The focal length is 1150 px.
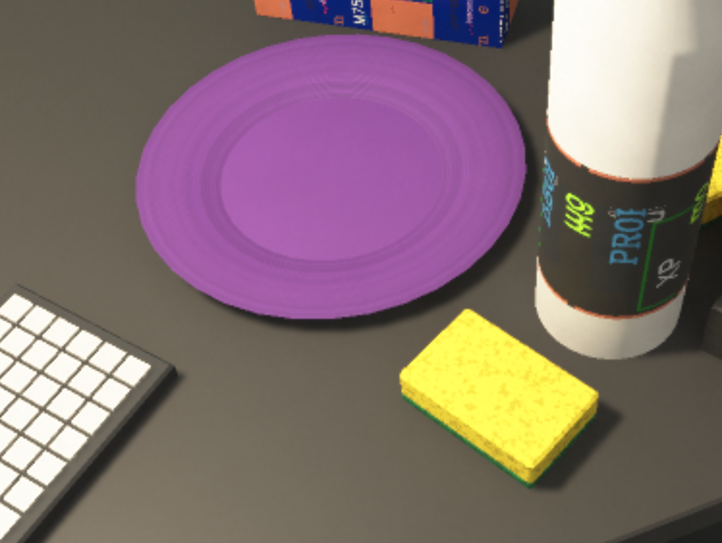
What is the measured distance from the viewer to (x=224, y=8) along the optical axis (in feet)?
3.015

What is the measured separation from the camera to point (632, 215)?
1.913 ft

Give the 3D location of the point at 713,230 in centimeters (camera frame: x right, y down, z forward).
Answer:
(22.6, -2.6, 73.8)

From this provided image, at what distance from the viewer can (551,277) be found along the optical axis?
0.660 metres

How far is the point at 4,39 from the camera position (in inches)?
36.08

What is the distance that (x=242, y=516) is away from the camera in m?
0.637

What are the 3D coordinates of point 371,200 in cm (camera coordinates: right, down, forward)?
(0.7, -4.8, 77.3)

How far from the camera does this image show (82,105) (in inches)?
33.90

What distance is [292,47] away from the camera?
860mm

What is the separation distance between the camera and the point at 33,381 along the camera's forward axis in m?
0.689

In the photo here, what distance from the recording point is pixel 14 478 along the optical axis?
645 mm
